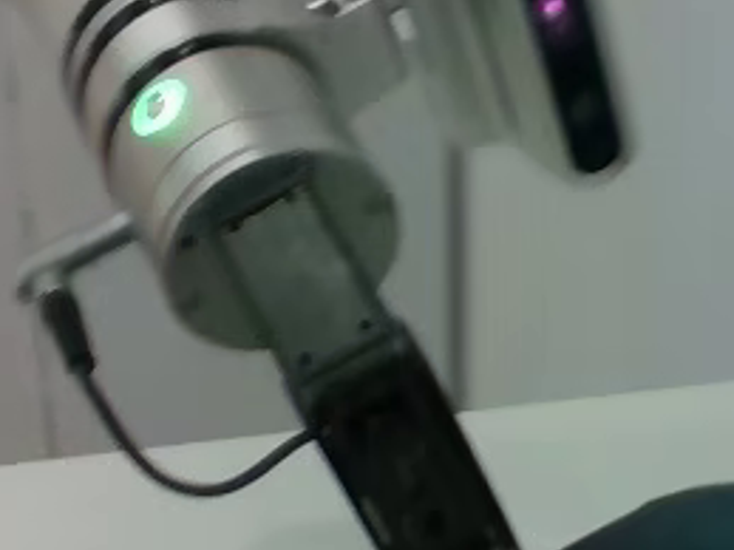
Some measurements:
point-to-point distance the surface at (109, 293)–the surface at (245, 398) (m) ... 0.18
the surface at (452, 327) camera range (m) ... 1.74
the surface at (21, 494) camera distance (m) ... 0.79
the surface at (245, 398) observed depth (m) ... 1.77
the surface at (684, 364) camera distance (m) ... 1.16
